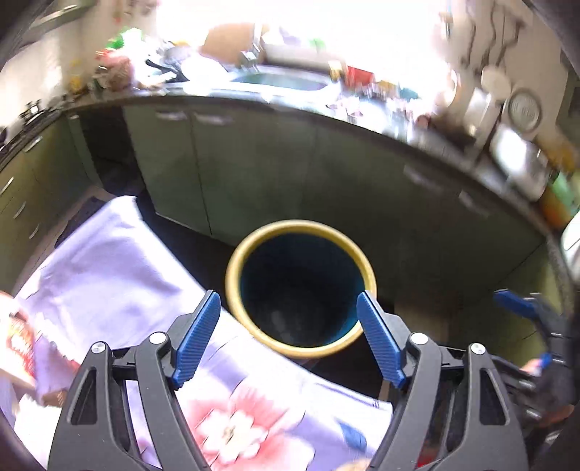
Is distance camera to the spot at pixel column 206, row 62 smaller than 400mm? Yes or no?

No

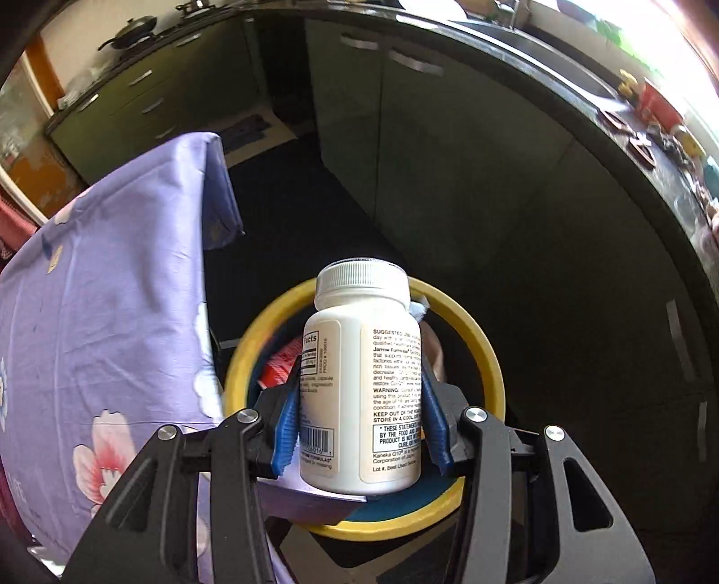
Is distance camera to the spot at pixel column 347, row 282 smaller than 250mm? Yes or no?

Yes

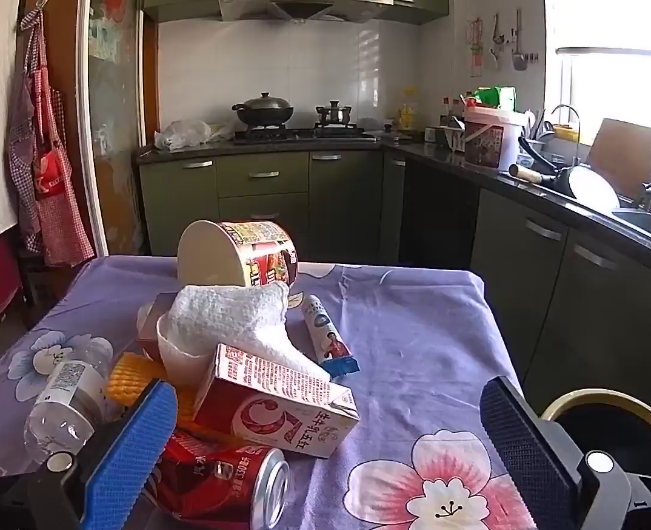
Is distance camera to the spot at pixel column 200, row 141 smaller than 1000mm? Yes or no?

No

